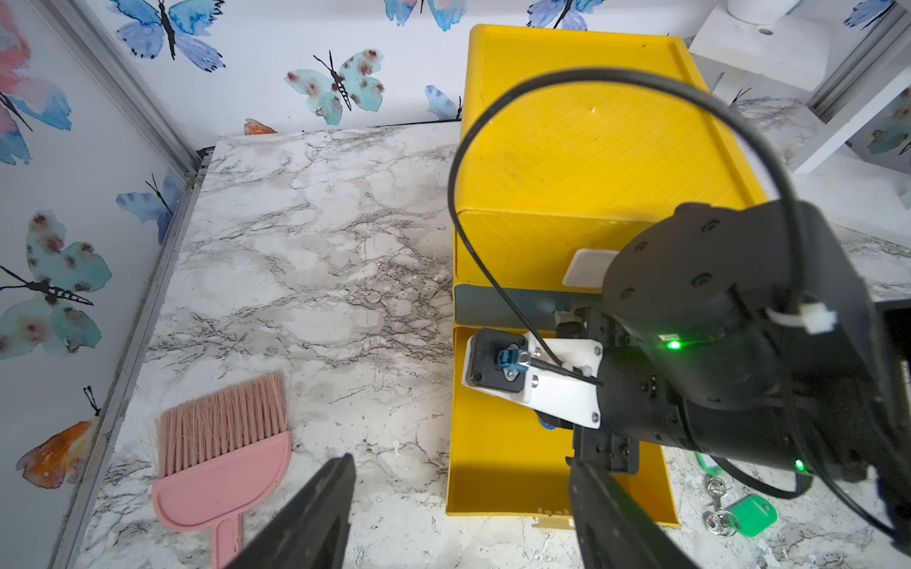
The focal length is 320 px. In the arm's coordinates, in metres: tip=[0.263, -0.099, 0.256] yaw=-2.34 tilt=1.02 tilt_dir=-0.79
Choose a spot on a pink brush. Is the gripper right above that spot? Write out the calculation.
Pink brush: pixel (221, 457)
Spot straight below the gripper: (451, 490)
Error right in the image ≈ -0.224 m
Error up in the image ≈ 0.027 m
Image right, in the arm's axes = (cos(yaw), sin(yaw)) = (cos(-2.34), sin(-2.34)) = (-0.696, -0.718)
Image up, in the arm's axes = (-sin(yaw), cos(yaw)) = (0.718, -0.696)
Move = error right × image right + error up × image up = -0.224 × (-0.696, -0.718) + 0.027 × (0.718, -0.696) = (0.175, 0.142) m
New position = tip + move = (0.263, -0.099) + (0.175, 0.142) = (0.438, 0.043) m
Length of the move = √(0.175² + 0.142²) = 0.225 m
Lined up (within 0.02 m)? 0.225 ≥ 0.02, so no
